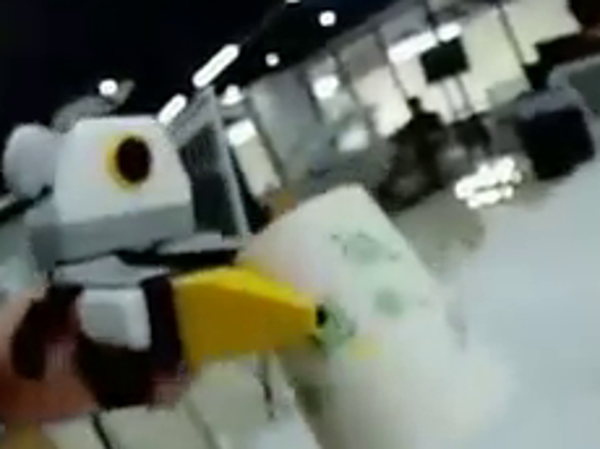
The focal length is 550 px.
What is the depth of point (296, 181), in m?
5.534
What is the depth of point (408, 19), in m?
5.213
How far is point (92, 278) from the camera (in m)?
0.200
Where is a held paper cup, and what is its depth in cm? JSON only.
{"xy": [374, 340], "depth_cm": 15.6}
